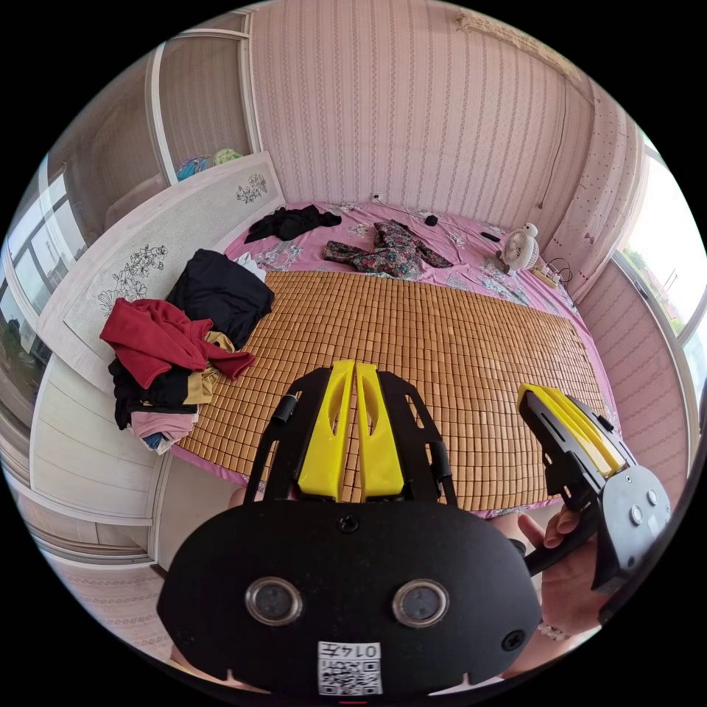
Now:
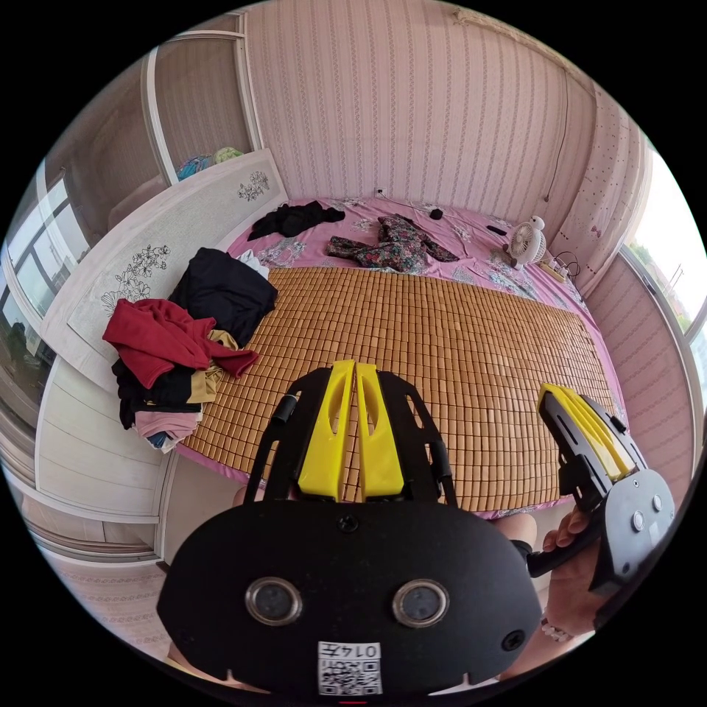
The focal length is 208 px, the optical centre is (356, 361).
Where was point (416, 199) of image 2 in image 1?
[412, 205]
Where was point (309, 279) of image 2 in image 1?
[306, 283]
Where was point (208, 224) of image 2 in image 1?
[205, 226]
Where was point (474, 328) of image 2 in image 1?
[467, 333]
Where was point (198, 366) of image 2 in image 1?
[195, 367]
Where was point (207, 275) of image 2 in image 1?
[205, 277]
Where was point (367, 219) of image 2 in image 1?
[363, 224]
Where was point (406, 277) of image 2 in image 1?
[401, 282]
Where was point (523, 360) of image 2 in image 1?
[515, 364]
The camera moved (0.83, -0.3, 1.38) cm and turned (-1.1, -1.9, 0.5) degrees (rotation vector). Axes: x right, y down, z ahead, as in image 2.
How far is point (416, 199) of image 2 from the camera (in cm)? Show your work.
Same point in image 1: (412, 205)
Lens distortion: too large to triangulate
Depth ≈ 153.3 cm
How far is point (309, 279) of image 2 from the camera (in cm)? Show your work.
Same point in image 1: (306, 283)
Lens distortion: small
With the camera's turn undone = (306, 283) rotated by (1.1, 1.9, -0.5) degrees = (312, 279)
Disparity in x = 312 − 309 = 3 px, too small to triangulate
Depth ≈ 91.5 cm
